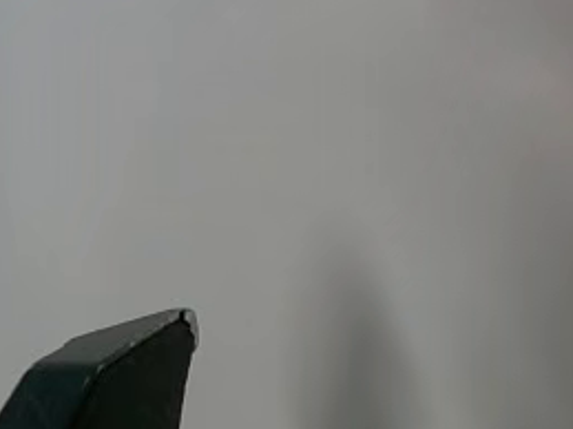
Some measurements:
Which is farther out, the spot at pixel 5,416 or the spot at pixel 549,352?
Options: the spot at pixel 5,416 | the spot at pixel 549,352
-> the spot at pixel 549,352
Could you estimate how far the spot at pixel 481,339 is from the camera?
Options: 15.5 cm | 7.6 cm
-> 15.5 cm
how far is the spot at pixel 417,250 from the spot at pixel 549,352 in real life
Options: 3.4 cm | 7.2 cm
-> 3.4 cm
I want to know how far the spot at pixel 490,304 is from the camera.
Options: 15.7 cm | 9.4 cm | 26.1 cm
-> 15.7 cm
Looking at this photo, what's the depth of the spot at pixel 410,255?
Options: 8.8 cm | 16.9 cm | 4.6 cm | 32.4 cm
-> 16.9 cm
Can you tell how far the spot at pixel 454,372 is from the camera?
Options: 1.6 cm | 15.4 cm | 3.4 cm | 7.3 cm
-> 15.4 cm
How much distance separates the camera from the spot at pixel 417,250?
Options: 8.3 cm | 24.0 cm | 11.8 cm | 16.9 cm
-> 16.9 cm
